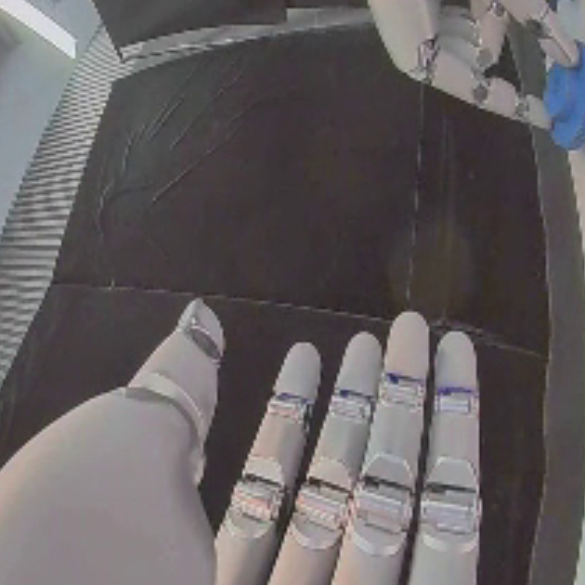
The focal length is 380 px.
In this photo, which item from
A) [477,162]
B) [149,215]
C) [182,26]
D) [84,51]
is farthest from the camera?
[84,51]

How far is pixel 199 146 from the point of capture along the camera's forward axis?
3.636ft

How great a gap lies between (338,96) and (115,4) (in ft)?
2.881

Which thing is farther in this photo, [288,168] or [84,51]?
[84,51]

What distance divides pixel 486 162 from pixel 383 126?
251 millimetres

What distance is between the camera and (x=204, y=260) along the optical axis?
0.941 m

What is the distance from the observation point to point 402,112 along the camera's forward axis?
942 millimetres

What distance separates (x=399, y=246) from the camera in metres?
0.809

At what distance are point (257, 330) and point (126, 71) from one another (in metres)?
1.222

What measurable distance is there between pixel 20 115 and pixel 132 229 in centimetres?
144.4

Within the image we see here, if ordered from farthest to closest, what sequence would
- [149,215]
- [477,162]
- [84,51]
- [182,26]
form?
[84,51] > [182,26] > [149,215] > [477,162]

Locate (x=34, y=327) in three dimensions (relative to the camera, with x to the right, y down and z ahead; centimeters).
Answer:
(-85.5, 6.0, 106.8)

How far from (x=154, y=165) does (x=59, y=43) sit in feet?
4.041

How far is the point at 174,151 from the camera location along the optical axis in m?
1.141

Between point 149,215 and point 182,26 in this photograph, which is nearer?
point 149,215

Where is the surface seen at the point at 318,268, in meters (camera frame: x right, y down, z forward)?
(0.057, -0.042, 0.839)

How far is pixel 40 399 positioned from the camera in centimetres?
93.2

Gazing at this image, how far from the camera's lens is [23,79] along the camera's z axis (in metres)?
1.927

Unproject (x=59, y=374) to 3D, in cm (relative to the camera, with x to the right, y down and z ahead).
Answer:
(-67.6, 17.3, 94.8)

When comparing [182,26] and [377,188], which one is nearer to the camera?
[377,188]

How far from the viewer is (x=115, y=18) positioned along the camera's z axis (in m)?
1.255

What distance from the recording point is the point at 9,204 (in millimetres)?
1463

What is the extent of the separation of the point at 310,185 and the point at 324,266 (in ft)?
0.609
